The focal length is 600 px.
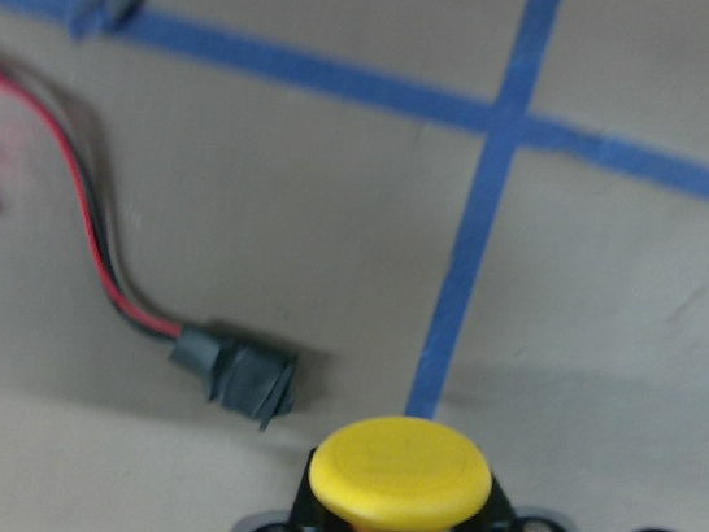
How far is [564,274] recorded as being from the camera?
191 millimetres

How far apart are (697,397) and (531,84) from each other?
0.388 feet

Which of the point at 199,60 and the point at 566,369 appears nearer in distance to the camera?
the point at 199,60

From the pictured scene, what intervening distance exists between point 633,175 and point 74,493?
0.662 ft

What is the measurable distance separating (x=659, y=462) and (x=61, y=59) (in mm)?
227

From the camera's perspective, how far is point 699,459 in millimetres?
207

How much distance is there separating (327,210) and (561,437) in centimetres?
10.8

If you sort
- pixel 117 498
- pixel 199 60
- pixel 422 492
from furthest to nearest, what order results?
pixel 117 498 → pixel 199 60 → pixel 422 492

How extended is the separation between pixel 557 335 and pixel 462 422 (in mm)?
42

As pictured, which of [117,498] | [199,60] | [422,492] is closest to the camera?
[422,492]

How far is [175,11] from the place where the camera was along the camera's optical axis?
0.552ft

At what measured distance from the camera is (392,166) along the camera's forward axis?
18.1cm

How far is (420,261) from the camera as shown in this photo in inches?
7.34

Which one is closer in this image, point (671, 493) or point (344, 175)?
point (344, 175)

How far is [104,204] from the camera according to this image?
0.576 ft

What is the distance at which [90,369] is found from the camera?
0.18 m

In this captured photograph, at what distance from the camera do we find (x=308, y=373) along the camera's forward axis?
0.19 meters

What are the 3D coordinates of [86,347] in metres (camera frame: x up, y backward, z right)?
(-0.025, -0.182, -0.082)

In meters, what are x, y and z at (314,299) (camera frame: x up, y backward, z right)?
(-0.010, -0.186, -0.012)

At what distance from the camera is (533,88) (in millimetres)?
180

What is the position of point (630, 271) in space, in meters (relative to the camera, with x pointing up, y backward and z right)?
(-0.002, -0.193, 0.088)

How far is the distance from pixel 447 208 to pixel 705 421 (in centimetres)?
11.6

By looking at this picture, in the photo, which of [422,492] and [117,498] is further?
[117,498]
